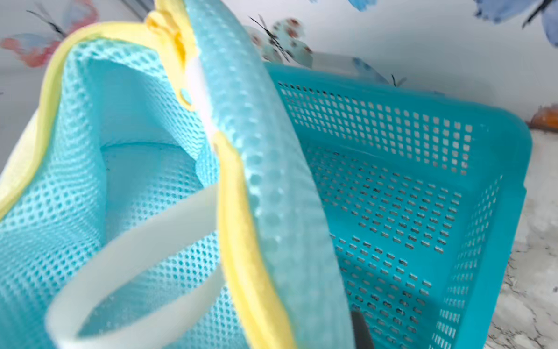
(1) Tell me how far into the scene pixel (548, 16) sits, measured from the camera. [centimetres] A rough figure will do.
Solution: 24 centimetres.
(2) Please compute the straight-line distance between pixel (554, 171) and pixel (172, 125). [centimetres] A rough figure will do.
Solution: 38 centimetres.
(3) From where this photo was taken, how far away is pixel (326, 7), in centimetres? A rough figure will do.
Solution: 38 centimetres.
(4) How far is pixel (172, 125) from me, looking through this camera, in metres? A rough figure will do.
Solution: 0.16 metres.
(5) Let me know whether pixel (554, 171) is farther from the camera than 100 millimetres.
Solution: Yes.
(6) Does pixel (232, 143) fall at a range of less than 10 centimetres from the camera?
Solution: Yes.
